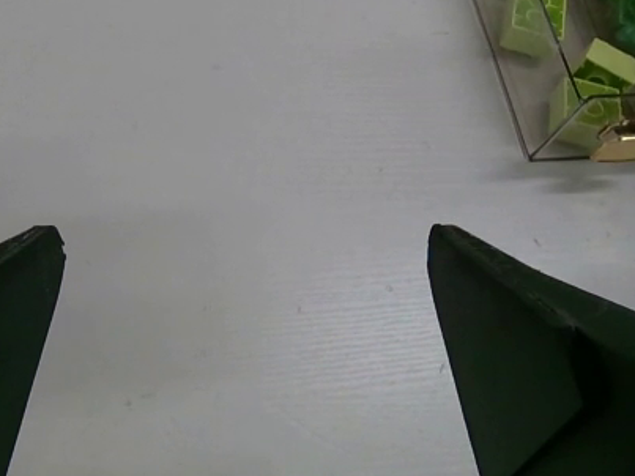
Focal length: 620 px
With 12 cm more along my pointing direction, would I still be short of the small green lego @ (x=609, y=66)? Yes or no?
yes

So is the small green lego @ (x=609, y=66) left of the fingers, or right of them?
right

